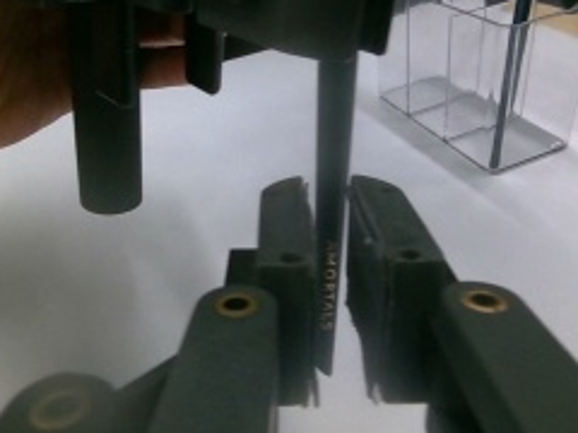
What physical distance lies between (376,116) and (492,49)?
0.12 metres

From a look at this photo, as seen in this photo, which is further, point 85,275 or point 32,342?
point 85,275

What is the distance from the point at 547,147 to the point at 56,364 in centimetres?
27.8

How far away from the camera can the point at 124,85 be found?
0.16 m

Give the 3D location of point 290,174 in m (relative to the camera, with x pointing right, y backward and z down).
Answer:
(0.001, -0.321, -0.026)

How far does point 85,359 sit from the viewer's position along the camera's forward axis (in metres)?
0.23

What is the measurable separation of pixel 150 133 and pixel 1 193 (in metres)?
0.11

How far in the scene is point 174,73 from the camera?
0.614 ft

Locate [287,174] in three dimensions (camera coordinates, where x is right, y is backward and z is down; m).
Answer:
(-0.001, -0.321, -0.026)

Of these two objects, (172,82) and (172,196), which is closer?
(172,82)

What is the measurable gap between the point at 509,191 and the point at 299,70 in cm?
22.6

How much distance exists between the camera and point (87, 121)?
176 mm

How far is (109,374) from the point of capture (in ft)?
0.72

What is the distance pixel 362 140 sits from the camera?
0.34m

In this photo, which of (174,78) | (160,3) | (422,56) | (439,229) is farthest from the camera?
(422,56)

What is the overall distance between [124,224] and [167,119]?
132 millimetres

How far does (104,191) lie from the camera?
0.624 ft

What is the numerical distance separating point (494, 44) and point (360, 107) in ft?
0.44

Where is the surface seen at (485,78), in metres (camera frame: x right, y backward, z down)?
(0.102, -0.268, -0.072)

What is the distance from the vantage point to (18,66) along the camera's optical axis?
7.11 inches

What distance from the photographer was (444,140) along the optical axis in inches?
12.65

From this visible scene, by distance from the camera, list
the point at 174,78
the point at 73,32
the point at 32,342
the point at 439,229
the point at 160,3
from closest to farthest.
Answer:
the point at 160,3, the point at 73,32, the point at 174,78, the point at 32,342, the point at 439,229

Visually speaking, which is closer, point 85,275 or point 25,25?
point 25,25
